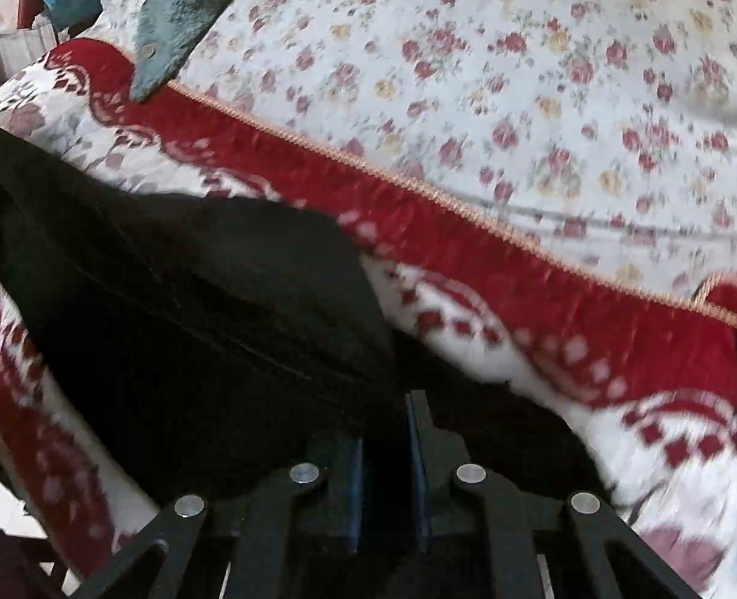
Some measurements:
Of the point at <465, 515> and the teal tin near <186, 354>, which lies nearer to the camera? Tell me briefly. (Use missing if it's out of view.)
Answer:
missing
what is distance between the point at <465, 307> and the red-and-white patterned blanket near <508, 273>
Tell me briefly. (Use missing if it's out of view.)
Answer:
roughly 0.067 m
